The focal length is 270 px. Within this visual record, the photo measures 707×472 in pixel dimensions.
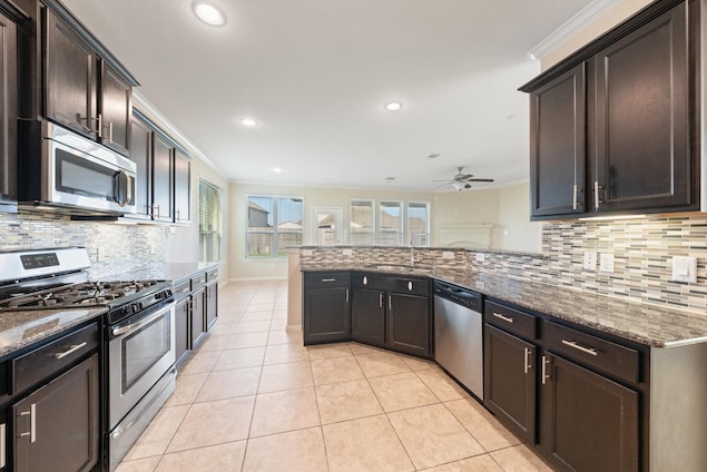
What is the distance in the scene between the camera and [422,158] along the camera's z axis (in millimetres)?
5006

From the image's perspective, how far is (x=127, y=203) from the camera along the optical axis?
1.98 metres

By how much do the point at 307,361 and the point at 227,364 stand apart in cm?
79

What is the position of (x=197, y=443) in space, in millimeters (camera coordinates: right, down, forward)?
(-967, 1291, 1665)

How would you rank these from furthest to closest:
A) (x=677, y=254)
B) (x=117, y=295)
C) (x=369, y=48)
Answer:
(x=369, y=48)
(x=117, y=295)
(x=677, y=254)

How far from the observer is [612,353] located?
1149 millimetres

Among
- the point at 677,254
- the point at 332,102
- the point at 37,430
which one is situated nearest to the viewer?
the point at 37,430

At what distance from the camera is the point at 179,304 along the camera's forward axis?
2418 millimetres

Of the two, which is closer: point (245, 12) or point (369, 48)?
point (245, 12)

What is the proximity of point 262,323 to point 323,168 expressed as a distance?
336 cm

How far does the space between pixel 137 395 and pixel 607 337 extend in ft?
8.44

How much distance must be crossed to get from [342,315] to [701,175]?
111 inches

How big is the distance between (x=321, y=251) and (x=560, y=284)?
98.7 inches

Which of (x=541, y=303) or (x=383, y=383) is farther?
(x=383, y=383)

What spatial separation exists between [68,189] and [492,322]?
106 inches

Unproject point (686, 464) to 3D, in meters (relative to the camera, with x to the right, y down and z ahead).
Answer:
(1.38, 0.95, 1.10)

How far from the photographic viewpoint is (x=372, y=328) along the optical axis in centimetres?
298

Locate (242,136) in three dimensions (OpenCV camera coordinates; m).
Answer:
(-1.61, -1.45, 3.88)

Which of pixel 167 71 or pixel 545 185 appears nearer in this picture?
pixel 545 185

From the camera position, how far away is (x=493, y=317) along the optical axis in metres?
1.85

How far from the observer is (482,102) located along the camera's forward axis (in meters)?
2.87

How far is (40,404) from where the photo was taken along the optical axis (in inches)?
42.2

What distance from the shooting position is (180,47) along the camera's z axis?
198cm
